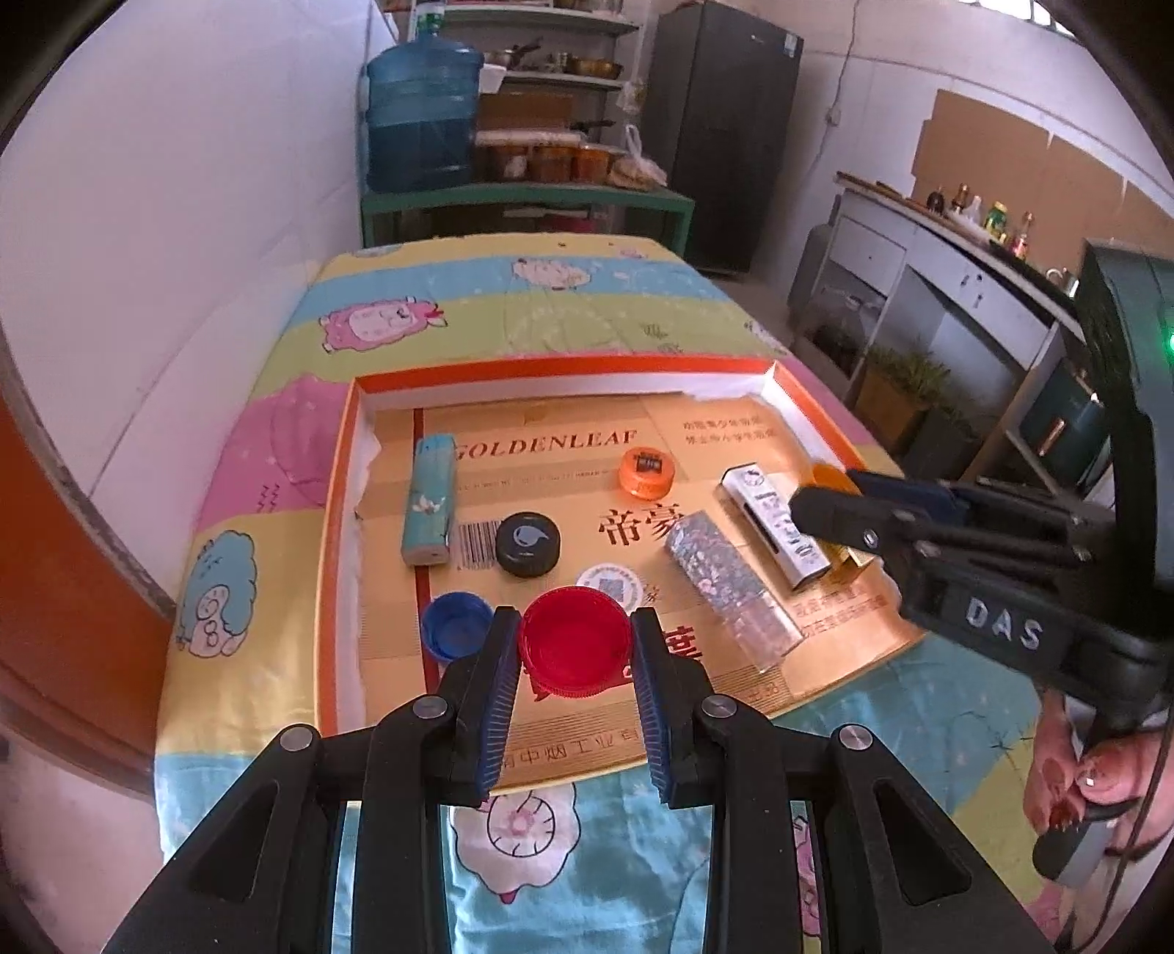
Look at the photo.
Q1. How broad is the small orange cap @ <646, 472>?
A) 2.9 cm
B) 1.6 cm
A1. A) 2.9 cm

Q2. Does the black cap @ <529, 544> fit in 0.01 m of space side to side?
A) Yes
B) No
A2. B) No

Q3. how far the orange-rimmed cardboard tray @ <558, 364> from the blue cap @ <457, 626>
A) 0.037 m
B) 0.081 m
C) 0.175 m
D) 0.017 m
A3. C) 0.175 m

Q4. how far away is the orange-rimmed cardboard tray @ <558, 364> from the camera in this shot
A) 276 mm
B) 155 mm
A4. A) 276 mm

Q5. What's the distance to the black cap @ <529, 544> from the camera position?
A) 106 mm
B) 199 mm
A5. B) 199 mm

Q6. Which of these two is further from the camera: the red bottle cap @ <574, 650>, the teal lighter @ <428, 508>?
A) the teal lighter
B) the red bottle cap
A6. A) the teal lighter

